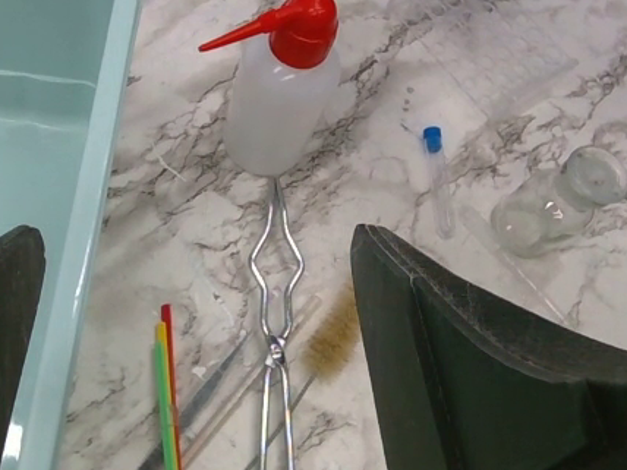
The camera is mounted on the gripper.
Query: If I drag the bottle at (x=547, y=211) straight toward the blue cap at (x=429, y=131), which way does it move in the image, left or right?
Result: Left.
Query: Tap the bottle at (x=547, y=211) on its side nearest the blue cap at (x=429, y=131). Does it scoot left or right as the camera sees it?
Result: Right.
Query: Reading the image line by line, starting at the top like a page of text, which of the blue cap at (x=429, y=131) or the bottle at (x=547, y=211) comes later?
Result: The bottle.
